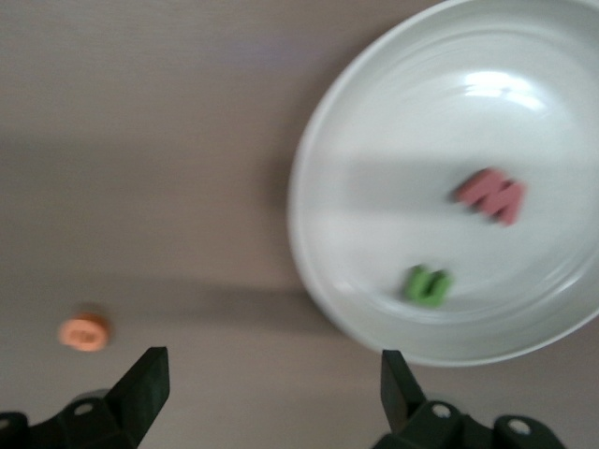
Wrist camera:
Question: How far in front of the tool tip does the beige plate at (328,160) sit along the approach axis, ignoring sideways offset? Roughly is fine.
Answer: Roughly 4 centimetres ahead of the tips.

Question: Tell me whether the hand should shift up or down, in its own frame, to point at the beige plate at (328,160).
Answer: It's up in the gripper's frame.

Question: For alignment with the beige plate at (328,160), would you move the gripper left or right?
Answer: Should be right.

